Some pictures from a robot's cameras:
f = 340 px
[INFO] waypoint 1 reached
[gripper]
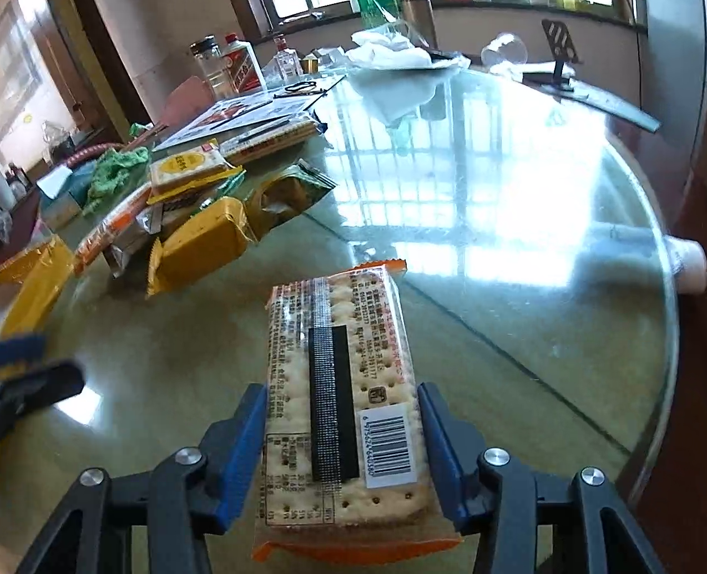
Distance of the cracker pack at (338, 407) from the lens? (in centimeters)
10.7 centimetres.
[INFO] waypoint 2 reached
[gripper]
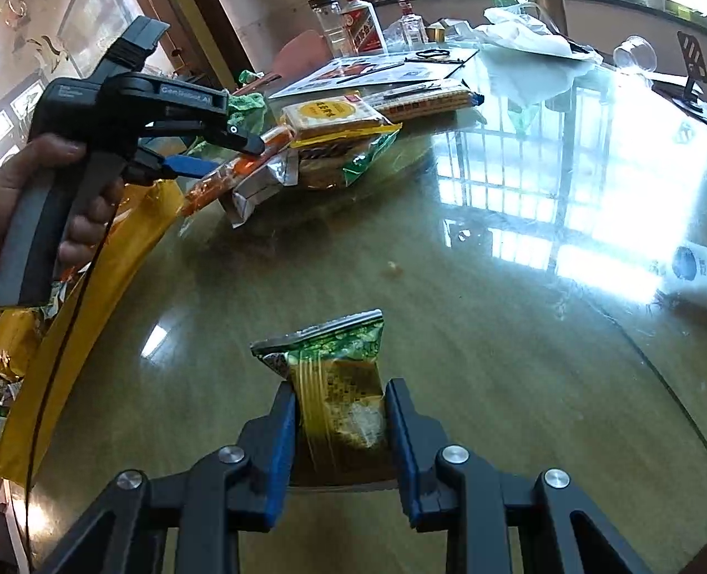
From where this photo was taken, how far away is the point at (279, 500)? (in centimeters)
7.0 centimetres.
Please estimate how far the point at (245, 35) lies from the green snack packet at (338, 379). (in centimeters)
210.2 centimetres.
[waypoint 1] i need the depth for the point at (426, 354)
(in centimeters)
16.9 centimetres.
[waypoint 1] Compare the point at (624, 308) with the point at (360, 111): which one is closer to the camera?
The point at (624, 308).
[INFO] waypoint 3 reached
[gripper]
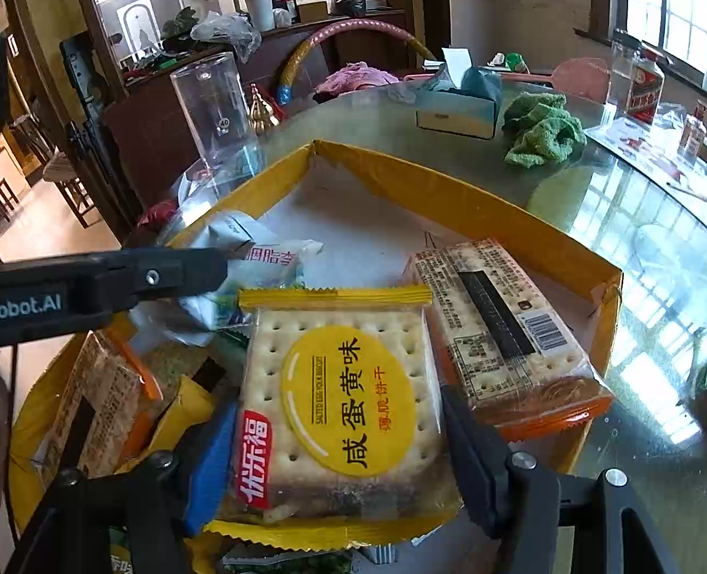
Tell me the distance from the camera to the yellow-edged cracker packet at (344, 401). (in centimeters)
10.2 centimetres.
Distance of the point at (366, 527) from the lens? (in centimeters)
8.2 centimetres.
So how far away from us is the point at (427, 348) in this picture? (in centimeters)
12.0 centimetres.
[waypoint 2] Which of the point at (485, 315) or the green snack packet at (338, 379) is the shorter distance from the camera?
The green snack packet at (338, 379).
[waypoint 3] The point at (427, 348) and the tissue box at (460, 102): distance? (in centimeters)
29.2 centimetres.
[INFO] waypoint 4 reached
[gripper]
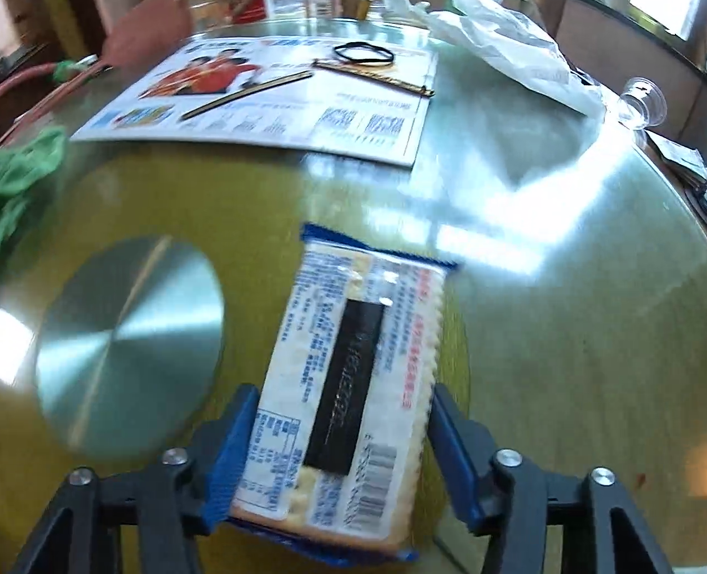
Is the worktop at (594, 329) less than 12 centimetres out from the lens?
No.
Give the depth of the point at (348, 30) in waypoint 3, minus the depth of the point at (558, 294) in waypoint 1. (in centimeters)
89.6 centimetres.
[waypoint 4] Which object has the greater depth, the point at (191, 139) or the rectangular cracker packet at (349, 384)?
The point at (191, 139).
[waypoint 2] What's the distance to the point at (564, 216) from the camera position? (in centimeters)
19.4 centimetres.
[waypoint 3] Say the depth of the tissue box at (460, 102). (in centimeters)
30.2 centimetres.
